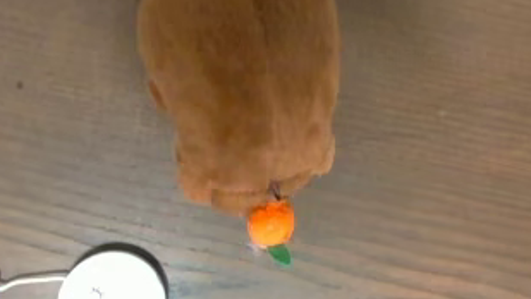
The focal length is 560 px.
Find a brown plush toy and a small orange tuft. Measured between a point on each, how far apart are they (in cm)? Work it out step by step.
Brown plush toy: pixel (238, 23), depth ~ 19.8 cm
Small orange tuft: pixel (272, 219), depth ~ 23.5 cm
Offset across the image ~ 7.5 cm
Depth offset = 23.5 - 19.8 = 3.7 cm
Straight-line distance = sqrt(offset across the image**2 + depth offset**2) = sqrt(7.5**2 + 3.7**2) = 8.4 cm
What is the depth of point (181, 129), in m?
0.226
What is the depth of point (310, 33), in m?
0.207
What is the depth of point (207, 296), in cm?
28.2
